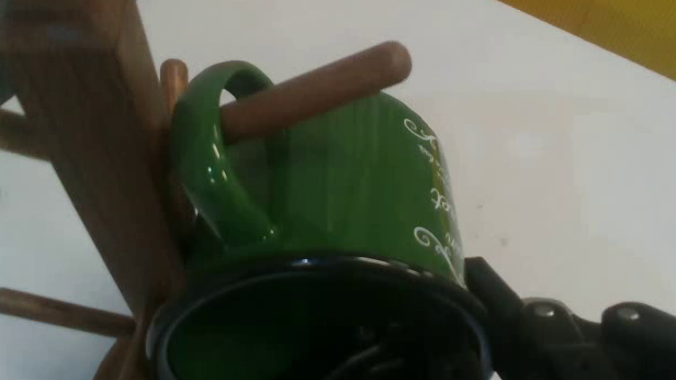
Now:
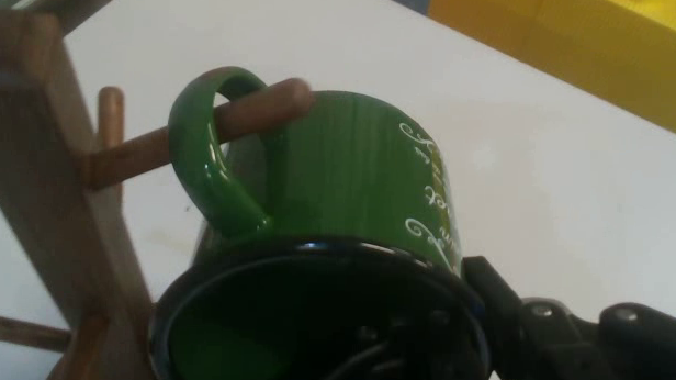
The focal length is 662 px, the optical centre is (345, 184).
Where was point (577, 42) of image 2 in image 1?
[640, 22]
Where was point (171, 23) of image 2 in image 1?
[222, 3]
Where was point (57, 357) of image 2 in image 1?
[110, 343]
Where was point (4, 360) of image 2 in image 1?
[58, 344]
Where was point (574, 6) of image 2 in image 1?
out of view
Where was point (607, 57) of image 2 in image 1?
[671, 38]
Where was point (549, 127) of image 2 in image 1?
[617, 110]
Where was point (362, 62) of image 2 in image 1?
[418, 41]
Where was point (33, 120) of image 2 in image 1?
[103, 87]
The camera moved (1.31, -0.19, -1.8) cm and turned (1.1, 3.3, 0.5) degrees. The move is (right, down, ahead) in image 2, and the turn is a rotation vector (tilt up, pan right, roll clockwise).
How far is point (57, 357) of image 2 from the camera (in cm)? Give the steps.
In image 1: (110, 343)
Lens distortion: small
Without the rotation = (110, 343) rotated by (-1.1, -3.3, -0.5) degrees = (66, 363)
Parallax in x = 66 − 57 = 9 px, too small to triangulate
Depth ≈ 41.5 cm
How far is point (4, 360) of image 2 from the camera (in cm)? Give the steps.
In image 1: (58, 344)
Lens distortion: small
Without the rotation = (58, 344) rotated by (-1.1, -3.3, -0.5) degrees = (11, 365)
Parallax in x = 11 − 4 = 7 px, too small to triangulate
Depth ≈ 41.1 cm
